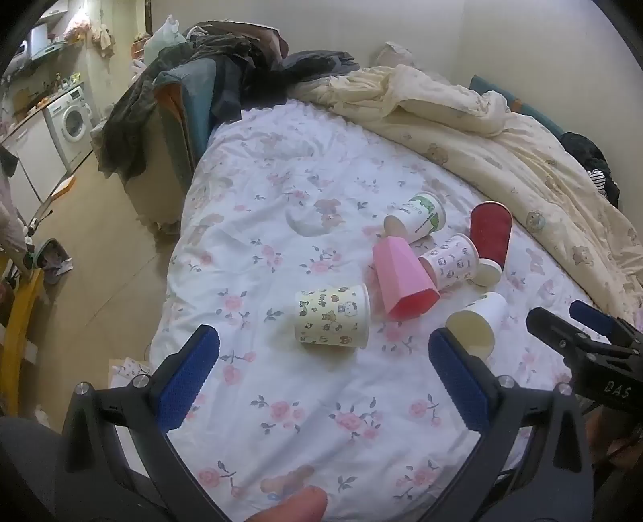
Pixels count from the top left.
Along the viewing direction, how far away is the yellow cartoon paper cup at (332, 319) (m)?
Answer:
About 0.225m.
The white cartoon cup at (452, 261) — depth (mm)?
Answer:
Somewhere near 289mm.
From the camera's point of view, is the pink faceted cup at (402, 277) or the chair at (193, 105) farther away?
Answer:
The chair, I'd say.
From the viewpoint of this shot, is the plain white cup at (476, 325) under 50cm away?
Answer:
Yes
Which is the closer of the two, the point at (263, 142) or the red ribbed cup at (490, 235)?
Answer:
The red ribbed cup at (490, 235) sits closer.
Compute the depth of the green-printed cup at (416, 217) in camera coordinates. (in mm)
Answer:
Close to 335mm.
